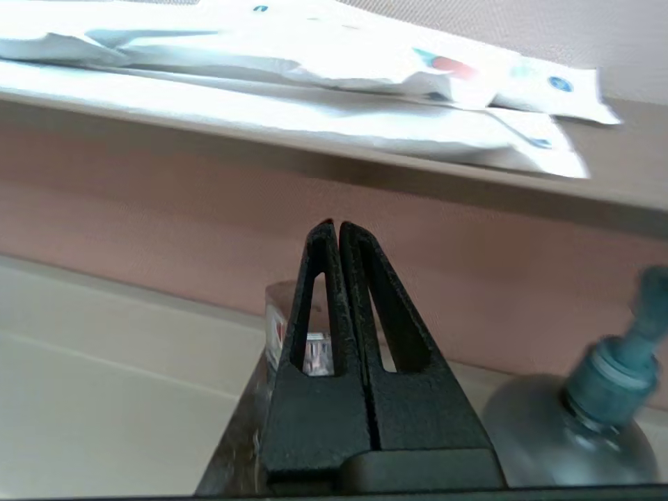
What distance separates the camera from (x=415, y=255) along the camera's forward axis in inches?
10.10

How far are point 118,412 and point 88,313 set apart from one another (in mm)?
80

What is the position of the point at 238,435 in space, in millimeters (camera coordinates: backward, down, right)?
(-209, 88, -46)

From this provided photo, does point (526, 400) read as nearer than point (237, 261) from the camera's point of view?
Yes

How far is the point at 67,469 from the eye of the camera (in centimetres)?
29.2

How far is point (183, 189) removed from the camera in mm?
263

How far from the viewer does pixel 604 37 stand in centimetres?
18.5

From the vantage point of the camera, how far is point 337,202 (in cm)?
24.8

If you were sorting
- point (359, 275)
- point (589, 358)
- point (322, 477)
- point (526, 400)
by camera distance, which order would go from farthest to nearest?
point (526, 400) → point (589, 358) → point (359, 275) → point (322, 477)

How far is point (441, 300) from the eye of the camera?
272mm

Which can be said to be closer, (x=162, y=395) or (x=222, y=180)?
(x=222, y=180)

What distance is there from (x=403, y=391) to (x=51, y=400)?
0.356m

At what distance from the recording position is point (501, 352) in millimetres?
290

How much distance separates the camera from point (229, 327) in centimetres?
31.1

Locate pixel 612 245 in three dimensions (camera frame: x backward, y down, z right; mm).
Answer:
(-233, -3, 140)

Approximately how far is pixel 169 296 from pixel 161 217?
0.070 m

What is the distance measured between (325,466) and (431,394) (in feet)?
0.072
